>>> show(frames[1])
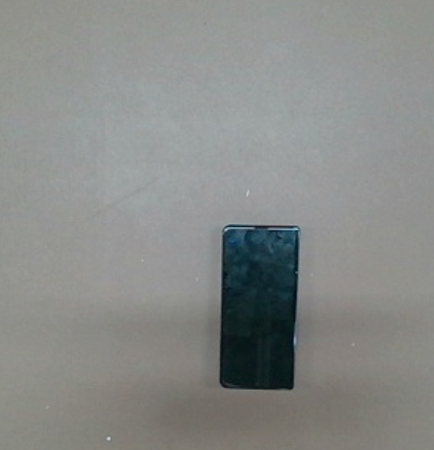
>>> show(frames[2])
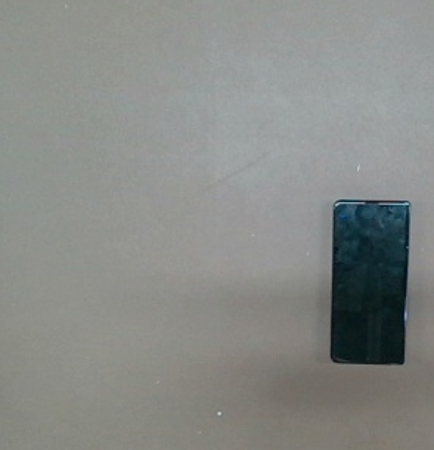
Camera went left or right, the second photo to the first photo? right
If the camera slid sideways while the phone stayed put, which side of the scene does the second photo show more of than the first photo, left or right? left
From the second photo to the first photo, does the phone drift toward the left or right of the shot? left
